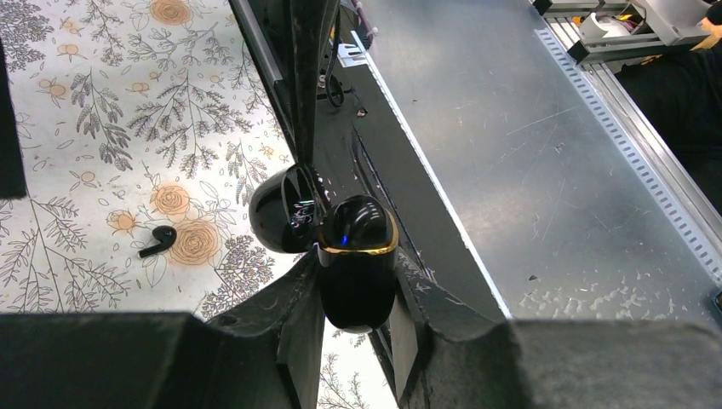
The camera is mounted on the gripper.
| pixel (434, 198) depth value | 15.3 inches |
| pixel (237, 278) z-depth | 11.7 inches |
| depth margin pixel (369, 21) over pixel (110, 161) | 6.9 inches |
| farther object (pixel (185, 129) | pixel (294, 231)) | pixel (185, 129) |
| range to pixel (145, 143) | 12.5 inches |
